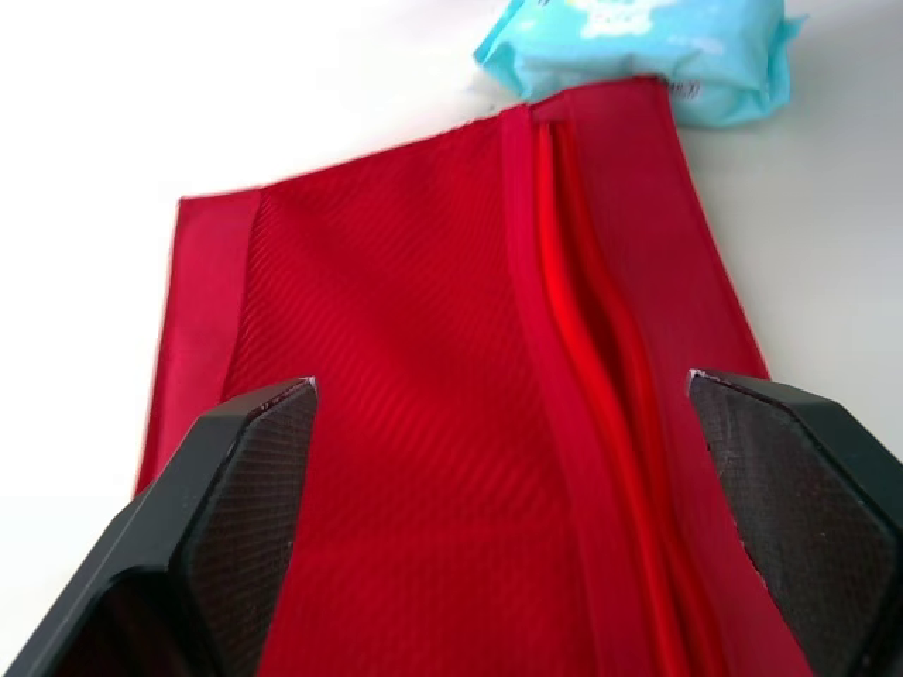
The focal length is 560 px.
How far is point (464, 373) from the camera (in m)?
0.161
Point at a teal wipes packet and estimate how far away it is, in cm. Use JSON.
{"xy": [720, 50], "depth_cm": 17.1}
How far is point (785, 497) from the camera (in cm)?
7.4
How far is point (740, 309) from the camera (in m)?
0.153
